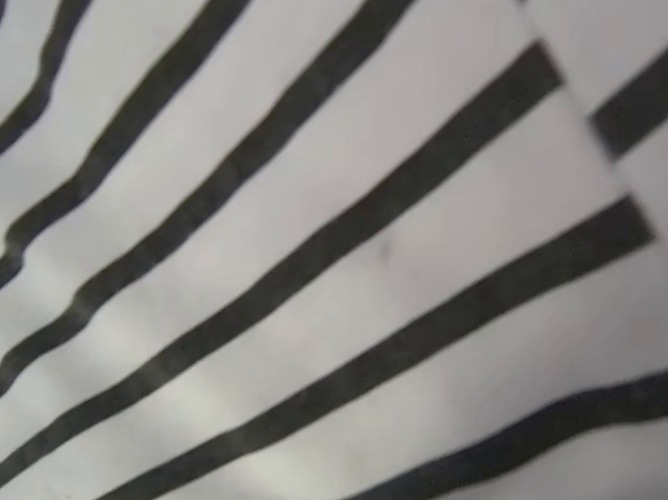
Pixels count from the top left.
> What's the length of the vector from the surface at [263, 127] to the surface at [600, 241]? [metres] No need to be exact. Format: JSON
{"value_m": 0.05}
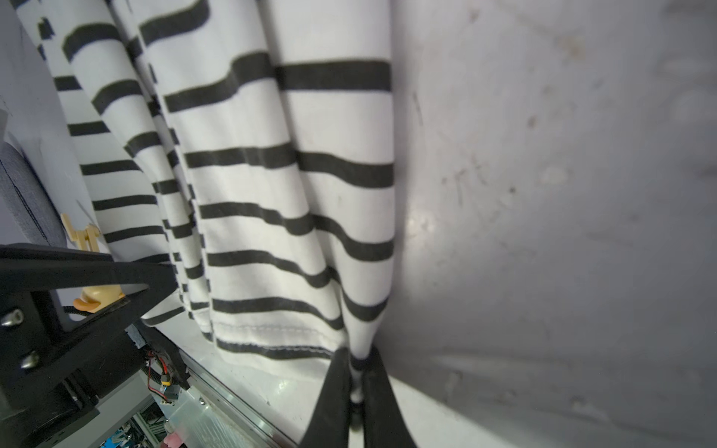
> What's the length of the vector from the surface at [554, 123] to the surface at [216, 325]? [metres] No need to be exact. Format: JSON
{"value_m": 0.14}
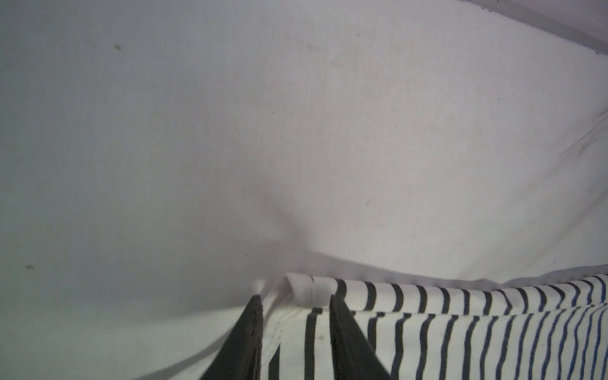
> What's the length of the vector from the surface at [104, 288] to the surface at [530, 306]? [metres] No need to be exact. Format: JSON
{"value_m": 0.27}
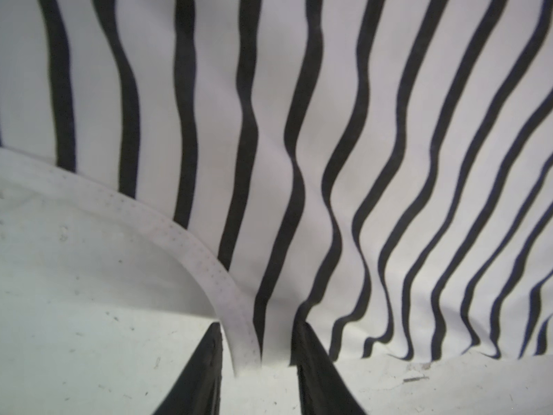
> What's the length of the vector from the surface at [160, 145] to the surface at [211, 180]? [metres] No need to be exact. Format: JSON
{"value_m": 0.02}
